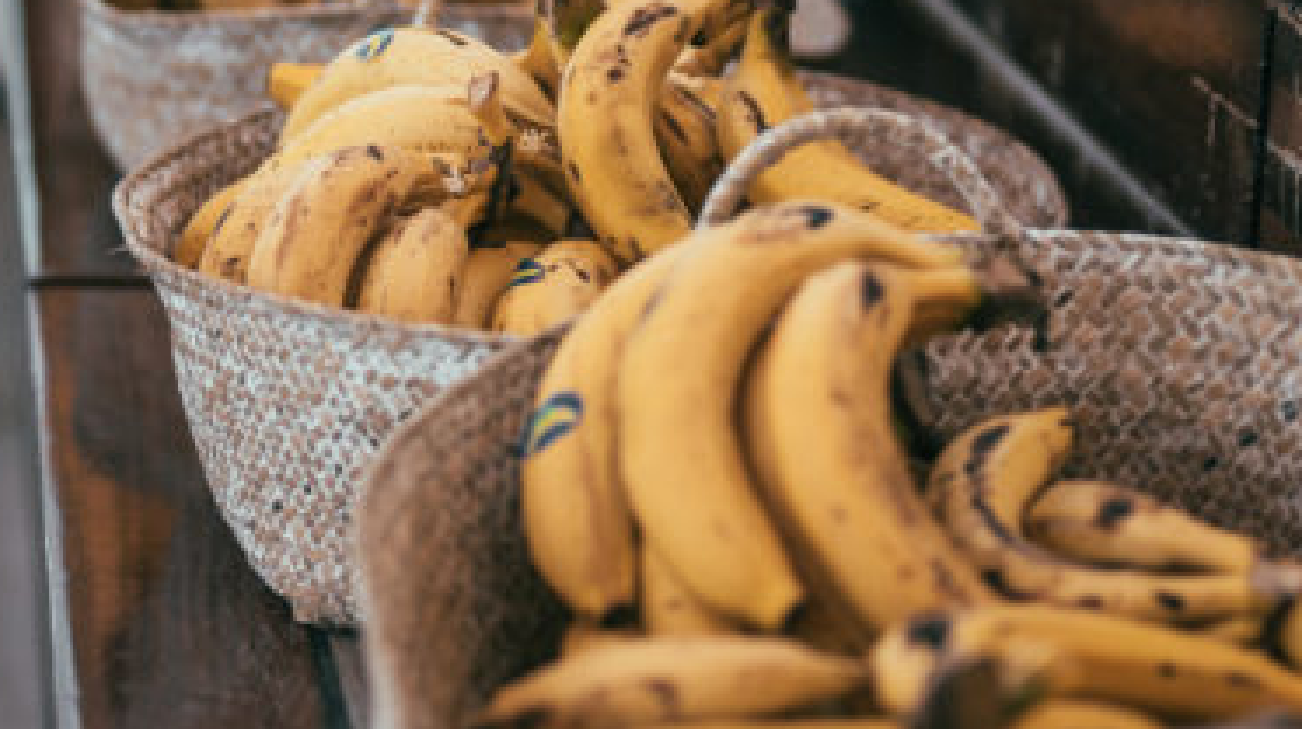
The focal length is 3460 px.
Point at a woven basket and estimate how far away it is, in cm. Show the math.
Position in the image: (371, 367)
Opposite edges: (190, 409), (1021, 144)
Apparent size = sqrt((1021 - 190)**2 + (409 - 144)**2) = 872 px
Physical size ~ 35.7 cm
Distance = focal length * physical size / apparent size = 3460 * 35.7 / 872 = 141.7 cm
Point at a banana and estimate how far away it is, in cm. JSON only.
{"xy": [1076, 664], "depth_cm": 117.1}
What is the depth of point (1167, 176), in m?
1.735
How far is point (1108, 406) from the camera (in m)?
1.406
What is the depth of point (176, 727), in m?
1.384
